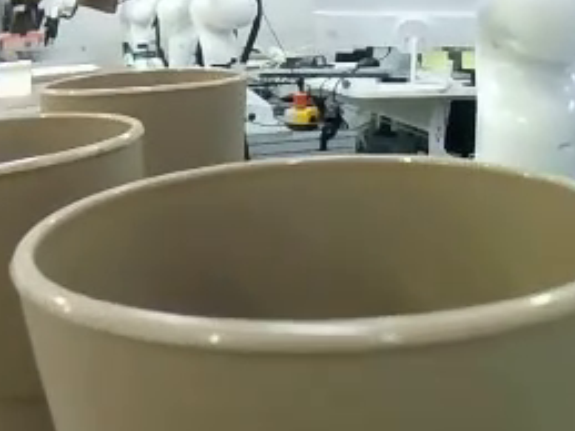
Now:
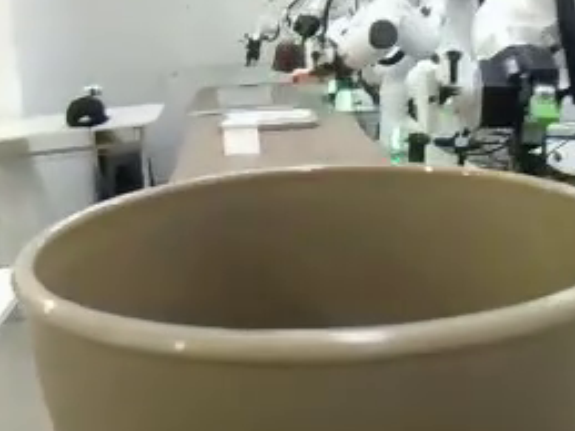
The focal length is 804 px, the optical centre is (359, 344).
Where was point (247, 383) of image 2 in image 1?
moved
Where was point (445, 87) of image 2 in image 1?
out of view
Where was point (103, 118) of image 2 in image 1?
out of view
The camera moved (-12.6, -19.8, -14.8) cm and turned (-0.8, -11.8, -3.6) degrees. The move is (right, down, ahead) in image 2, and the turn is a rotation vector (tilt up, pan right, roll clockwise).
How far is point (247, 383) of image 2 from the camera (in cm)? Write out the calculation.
In image 1: it moved, so can't triangulate
Depth ≈ 6.3 cm
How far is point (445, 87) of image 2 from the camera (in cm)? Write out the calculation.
In image 1: out of view, so can't triangulate
Depth ≈ 79.6 cm
